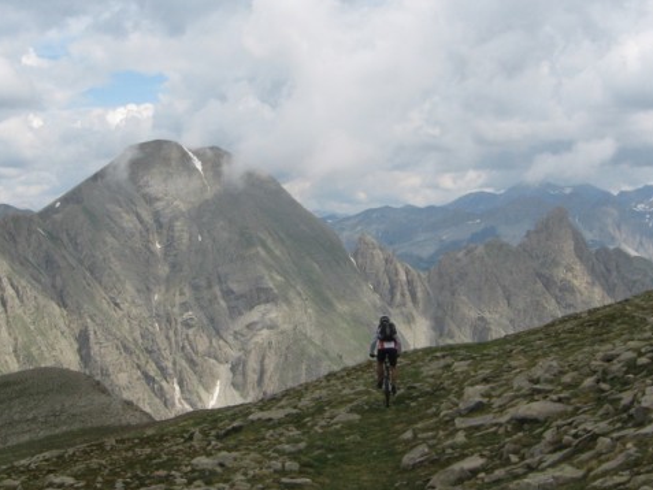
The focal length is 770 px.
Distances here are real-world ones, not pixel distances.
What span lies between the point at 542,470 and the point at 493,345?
26338 mm

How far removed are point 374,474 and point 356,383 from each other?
16330 mm

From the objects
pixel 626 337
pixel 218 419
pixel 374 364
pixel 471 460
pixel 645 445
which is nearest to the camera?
pixel 645 445

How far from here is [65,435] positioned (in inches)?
2999

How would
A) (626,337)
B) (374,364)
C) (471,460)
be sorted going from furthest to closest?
(374,364) > (626,337) > (471,460)

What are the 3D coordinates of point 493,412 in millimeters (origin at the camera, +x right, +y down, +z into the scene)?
(6172, 6243, 29317)

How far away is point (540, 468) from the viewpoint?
865 inches

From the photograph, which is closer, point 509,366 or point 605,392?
point 605,392

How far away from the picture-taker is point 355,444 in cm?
3135

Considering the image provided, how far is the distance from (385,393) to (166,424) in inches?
955

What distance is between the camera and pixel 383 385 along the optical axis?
127ft

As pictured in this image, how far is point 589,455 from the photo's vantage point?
21.3 meters

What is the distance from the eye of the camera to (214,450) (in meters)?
32.4

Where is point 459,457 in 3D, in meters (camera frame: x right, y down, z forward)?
(4.30, 6.95, 25.70)

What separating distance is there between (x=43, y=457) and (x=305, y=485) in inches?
787

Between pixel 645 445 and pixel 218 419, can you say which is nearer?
pixel 645 445

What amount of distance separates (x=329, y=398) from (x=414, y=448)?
1207cm

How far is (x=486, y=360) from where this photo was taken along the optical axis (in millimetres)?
41176

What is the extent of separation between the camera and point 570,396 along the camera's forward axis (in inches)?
1086

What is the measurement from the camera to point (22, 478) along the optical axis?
3321cm

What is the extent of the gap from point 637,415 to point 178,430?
86.9 ft

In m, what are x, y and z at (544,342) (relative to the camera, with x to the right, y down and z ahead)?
(11.38, 5.15, 41.50)

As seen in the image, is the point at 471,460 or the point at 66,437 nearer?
the point at 471,460
